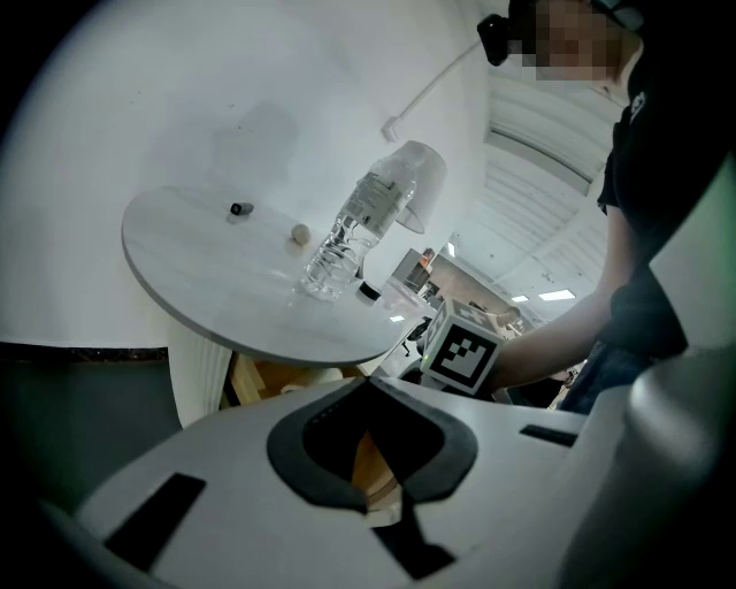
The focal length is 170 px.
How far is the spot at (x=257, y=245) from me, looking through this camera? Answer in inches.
9.3 in.

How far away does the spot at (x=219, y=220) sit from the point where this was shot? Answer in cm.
21.8 cm.

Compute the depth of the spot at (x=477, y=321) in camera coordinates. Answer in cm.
16.0 cm.

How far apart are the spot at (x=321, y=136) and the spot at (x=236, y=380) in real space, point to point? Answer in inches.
29.0 in.

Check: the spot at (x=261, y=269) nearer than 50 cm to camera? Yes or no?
Yes.

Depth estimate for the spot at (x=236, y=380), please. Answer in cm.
22.4 cm.

